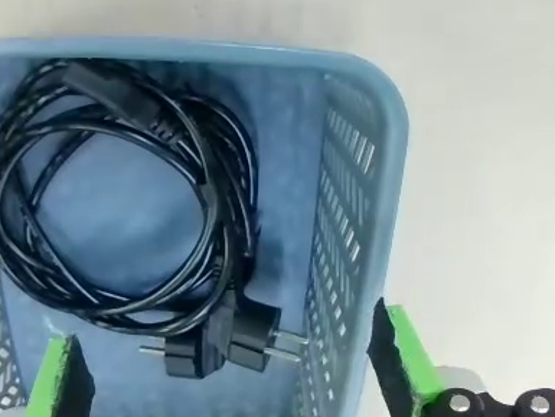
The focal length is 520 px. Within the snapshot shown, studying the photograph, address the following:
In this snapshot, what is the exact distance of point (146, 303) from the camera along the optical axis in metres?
0.295

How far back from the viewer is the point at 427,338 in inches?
13.24

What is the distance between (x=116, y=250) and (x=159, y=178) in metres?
0.055

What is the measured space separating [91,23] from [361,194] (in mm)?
176

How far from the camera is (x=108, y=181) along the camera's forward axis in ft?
0.955

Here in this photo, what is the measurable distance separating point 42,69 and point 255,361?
0.214 metres

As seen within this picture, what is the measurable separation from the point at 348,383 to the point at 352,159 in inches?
3.46

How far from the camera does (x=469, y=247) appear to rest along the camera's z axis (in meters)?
0.311

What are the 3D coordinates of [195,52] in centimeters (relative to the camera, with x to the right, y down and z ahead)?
(-2.4, -4.6, 14.7)

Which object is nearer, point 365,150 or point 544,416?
point 544,416

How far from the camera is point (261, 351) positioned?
310 mm

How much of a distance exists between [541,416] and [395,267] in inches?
8.90

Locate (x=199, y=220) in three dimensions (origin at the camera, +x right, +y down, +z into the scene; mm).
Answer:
(-45, 7, 301)

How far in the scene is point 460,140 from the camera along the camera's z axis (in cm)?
28.6

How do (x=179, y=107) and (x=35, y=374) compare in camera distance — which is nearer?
(x=179, y=107)

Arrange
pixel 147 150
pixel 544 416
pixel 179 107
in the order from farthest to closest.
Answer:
pixel 147 150 → pixel 179 107 → pixel 544 416

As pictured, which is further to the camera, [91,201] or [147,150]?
[91,201]

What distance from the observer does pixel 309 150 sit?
11.26 inches

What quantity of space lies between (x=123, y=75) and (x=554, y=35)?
23.7 centimetres

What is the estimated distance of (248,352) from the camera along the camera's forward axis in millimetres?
312

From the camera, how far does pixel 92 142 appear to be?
0.926 feet

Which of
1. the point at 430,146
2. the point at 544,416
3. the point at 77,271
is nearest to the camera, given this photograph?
the point at 544,416

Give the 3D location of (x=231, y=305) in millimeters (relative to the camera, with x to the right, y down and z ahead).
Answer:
(-26, 55, 296)
